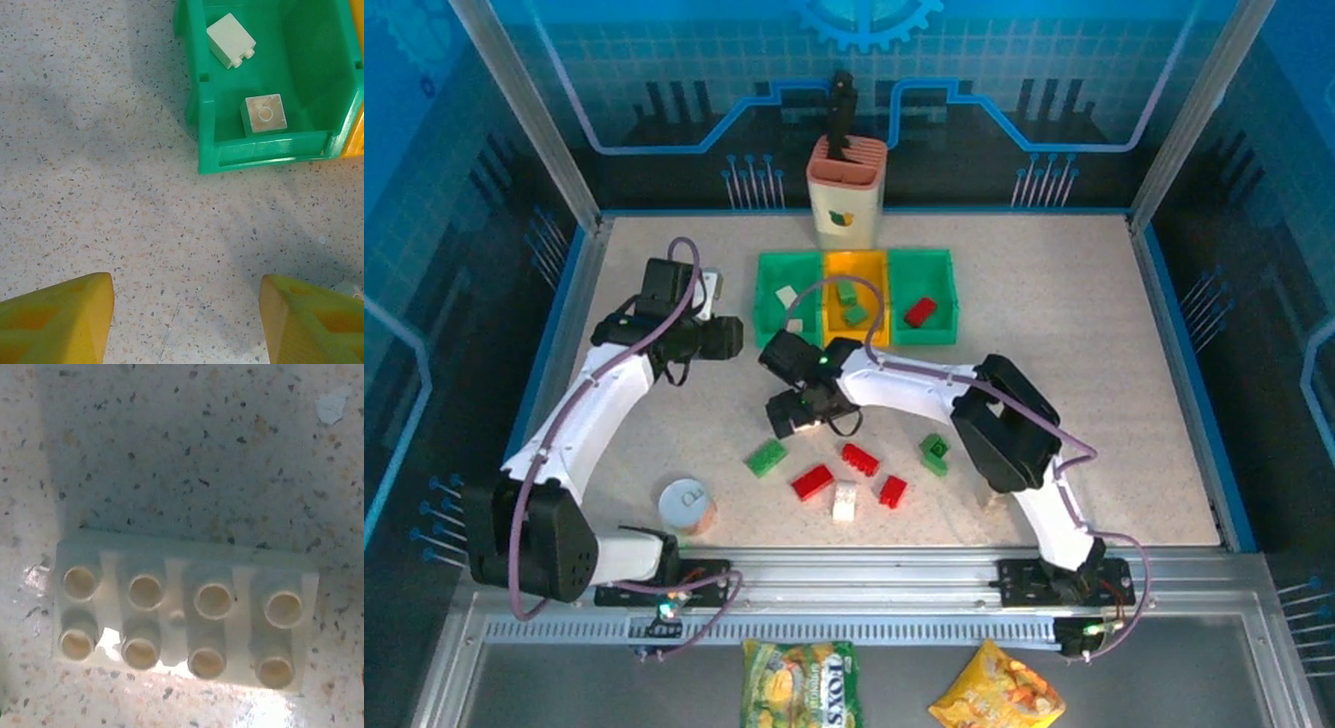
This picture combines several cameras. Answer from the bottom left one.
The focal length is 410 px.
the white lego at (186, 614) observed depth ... 99 mm
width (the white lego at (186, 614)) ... 33 mm
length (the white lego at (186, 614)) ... 63 mm
